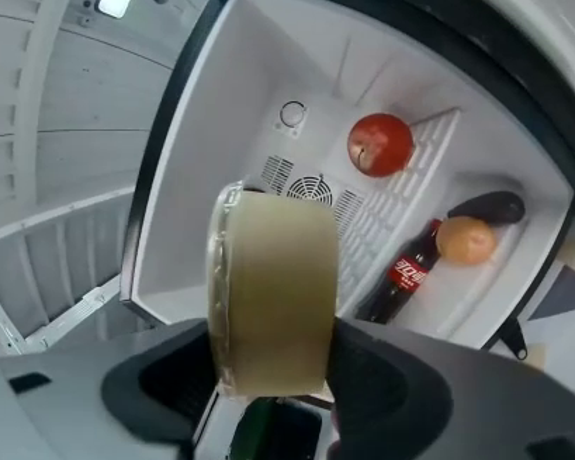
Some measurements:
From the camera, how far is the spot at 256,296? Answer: 7.1 cm
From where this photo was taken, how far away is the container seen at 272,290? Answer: 7.2 cm
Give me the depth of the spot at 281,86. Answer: 31.4 cm
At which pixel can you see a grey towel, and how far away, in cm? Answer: not in view
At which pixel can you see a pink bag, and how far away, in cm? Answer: no pink bag in this image
